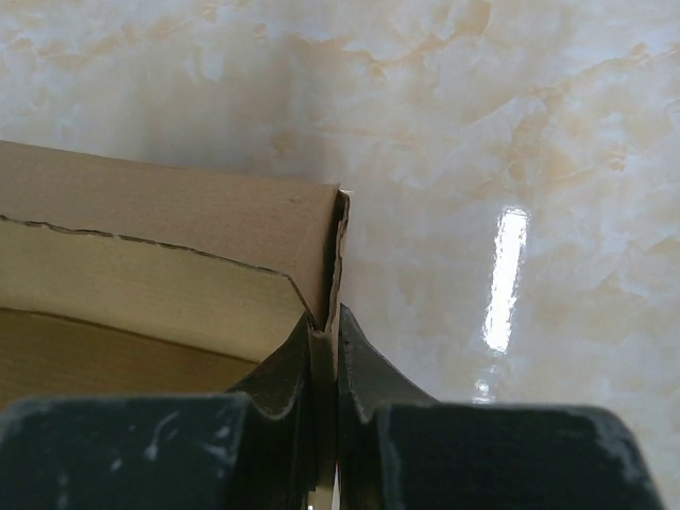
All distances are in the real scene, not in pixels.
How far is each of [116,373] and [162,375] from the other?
0.019m

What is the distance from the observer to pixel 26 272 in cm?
16.2

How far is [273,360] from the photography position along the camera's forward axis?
0.095 meters

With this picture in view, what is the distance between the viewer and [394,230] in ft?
0.713

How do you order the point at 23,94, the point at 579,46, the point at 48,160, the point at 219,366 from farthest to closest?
the point at 23,94
the point at 579,46
the point at 219,366
the point at 48,160

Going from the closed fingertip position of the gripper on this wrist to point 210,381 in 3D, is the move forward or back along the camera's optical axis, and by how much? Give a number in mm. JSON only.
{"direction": "forward", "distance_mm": 19}

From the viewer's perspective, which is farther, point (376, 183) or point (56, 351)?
point (376, 183)

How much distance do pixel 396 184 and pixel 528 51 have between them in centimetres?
8.9

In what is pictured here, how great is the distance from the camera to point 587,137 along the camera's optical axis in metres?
0.201

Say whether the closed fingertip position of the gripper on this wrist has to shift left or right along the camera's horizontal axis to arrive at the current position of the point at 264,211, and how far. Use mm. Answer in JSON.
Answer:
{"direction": "left", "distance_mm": 18}

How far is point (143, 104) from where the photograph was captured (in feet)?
0.741

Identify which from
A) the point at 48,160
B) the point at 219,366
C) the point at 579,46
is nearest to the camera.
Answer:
the point at 48,160

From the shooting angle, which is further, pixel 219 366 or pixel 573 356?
pixel 573 356

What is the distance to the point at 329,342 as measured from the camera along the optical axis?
0.353 ft

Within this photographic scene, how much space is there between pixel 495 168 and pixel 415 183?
0.131ft

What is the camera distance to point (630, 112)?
0.646 ft

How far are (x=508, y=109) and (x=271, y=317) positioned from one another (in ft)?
0.499

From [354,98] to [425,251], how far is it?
0.284ft

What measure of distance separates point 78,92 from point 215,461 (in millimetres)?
264

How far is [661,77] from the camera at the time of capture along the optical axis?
194 millimetres

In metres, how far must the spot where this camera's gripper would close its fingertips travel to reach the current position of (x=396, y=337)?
0.085

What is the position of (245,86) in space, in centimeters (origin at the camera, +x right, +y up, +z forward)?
(-4.9, 9.0, 21.8)

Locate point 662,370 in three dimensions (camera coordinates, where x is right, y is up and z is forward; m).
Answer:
(0.164, -0.057, 0.209)

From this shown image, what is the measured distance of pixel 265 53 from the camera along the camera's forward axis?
0.704 feet

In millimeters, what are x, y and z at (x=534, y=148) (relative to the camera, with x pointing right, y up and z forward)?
(96, 54, 204)

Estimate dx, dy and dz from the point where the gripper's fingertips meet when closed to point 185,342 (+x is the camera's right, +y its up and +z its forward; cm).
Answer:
(-6.1, -1.5, 2.4)

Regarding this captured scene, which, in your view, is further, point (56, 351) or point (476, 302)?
point (476, 302)
